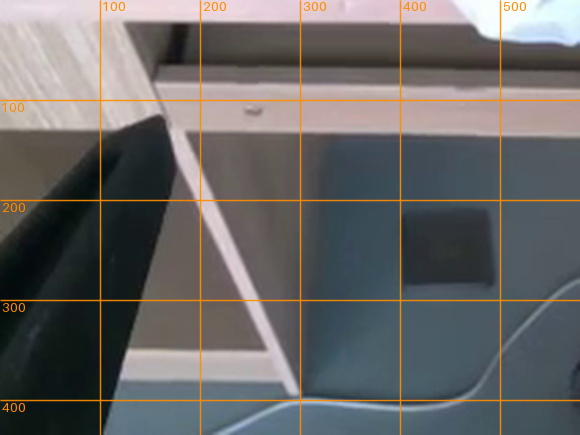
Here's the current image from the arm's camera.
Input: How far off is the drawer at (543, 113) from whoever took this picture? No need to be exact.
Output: Depth: 525 mm.
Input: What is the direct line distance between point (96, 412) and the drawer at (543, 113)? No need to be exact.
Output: That's roughly 459 mm.
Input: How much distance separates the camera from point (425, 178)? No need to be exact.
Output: It's 1188 mm away.
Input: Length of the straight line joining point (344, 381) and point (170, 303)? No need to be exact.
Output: That's roughly 223 mm.
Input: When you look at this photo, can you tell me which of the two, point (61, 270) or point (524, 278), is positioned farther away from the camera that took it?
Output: Point (524, 278) is the more distant one.
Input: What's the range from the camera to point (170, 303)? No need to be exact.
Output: Its depth is about 1012 mm.
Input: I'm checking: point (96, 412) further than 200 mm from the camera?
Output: Nope
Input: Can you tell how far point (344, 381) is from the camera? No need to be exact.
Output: Maybe 1063 mm.
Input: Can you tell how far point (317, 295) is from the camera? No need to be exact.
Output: The camera is 1126 mm from point (317, 295).
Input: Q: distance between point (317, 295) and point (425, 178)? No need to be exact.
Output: About 217 mm apart.
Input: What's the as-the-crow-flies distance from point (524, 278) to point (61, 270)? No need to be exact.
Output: Around 1041 mm, point to point.
